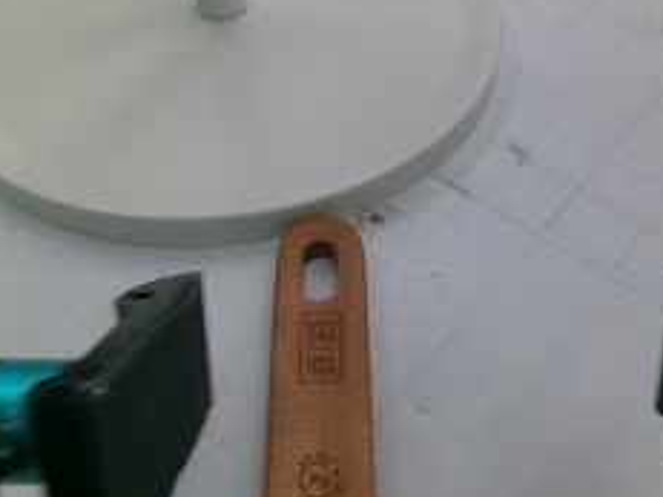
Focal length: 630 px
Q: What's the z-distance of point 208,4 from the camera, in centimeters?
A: 23.4 cm
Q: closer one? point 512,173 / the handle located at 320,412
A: the handle located at 320,412
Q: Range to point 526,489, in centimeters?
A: 14.1 cm
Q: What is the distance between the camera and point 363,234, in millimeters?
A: 189 mm
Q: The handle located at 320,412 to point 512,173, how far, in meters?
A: 0.104 m
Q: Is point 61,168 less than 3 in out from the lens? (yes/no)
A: no
